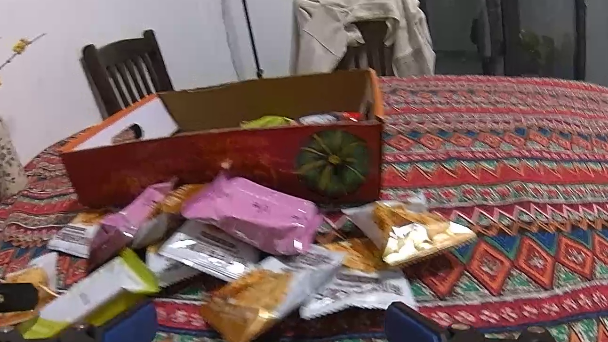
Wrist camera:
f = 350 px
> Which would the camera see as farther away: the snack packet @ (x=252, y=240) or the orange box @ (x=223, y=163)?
The orange box.
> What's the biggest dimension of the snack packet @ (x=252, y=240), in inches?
3.4 inches.
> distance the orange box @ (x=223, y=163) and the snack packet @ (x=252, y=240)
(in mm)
87 millimeters.
